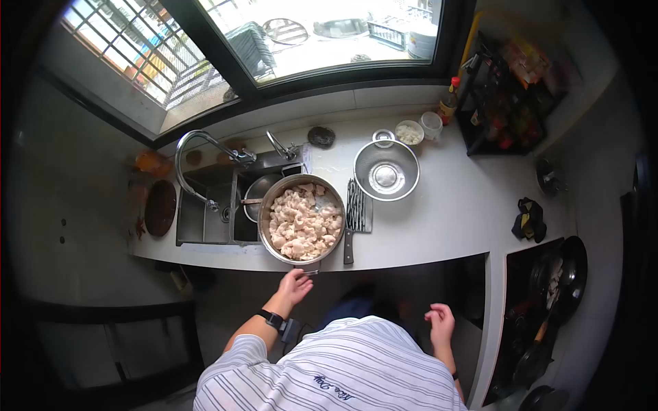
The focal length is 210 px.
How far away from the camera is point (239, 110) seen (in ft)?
2.316

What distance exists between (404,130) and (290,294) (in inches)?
26.39

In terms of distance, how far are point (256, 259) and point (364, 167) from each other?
55.0 centimetres

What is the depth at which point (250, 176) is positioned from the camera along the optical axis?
88.8 cm

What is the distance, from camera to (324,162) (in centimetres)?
80.6

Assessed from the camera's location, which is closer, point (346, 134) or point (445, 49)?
point (445, 49)

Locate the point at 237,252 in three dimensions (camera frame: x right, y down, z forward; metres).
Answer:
(-0.371, 0.208, 0.789)

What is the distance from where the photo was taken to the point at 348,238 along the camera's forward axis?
707 millimetres

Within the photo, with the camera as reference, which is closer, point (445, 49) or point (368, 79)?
point (445, 49)

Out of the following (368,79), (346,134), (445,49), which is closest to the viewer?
(445,49)

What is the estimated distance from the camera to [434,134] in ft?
2.305

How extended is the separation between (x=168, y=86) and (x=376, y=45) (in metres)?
1.339

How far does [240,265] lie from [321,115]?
709 mm

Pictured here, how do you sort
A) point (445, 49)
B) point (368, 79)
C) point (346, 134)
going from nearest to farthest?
1. point (445, 49)
2. point (368, 79)
3. point (346, 134)

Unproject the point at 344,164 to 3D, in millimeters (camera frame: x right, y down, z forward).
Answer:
(63, -140, 789)

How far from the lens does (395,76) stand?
2.069ft

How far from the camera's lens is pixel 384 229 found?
0.691 meters

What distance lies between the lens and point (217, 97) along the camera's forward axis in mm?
815

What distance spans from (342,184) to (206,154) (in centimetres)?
75.2

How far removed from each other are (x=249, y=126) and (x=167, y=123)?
1.991 ft

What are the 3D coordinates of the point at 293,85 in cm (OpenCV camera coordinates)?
(-12.1, -40.8, 65.6)

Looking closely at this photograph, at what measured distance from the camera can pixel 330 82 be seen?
65.1 cm
